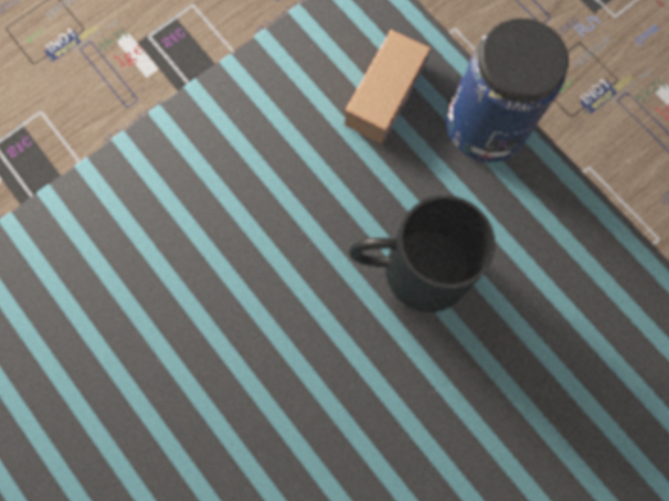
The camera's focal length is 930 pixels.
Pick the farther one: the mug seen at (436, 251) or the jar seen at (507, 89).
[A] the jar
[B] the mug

B

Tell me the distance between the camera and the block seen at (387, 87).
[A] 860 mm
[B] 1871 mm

A

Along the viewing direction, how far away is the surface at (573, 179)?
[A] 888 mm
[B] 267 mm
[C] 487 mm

A

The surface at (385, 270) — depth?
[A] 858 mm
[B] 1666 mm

A

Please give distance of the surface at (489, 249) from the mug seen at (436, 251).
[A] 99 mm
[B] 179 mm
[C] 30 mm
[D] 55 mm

A

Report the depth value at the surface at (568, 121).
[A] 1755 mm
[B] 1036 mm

A

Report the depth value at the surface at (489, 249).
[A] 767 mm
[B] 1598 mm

A

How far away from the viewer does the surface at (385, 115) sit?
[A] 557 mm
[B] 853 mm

B

